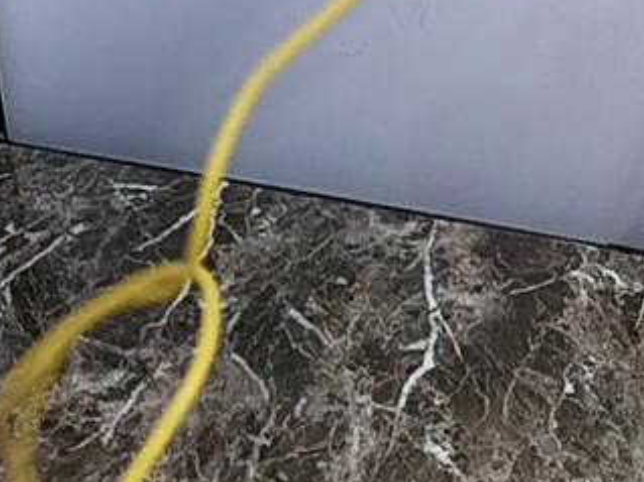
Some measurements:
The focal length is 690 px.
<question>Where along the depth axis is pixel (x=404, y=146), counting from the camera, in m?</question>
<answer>About 0.594m from the camera.</answer>
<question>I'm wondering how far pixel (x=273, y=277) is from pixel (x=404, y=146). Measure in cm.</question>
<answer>It's about 19.8cm.</answer>
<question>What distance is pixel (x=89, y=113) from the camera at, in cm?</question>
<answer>Close to 66.9cm.</answer>
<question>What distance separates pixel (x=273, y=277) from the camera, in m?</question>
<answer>It's 0.462m away.</answer>
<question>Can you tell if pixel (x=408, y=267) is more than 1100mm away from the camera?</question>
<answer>no</answer>
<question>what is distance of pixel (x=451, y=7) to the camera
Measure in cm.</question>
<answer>Looks like 51.6cm.</answer>
